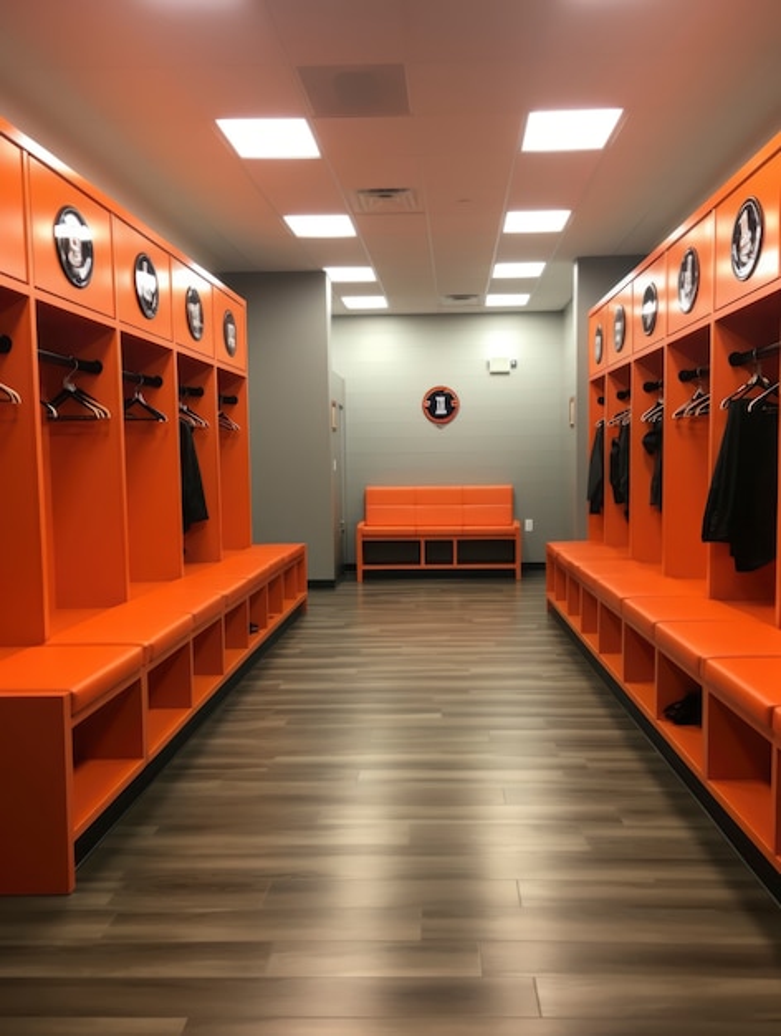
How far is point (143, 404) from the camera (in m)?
4.328
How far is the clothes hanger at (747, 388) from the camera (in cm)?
345.9
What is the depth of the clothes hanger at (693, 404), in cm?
414.8
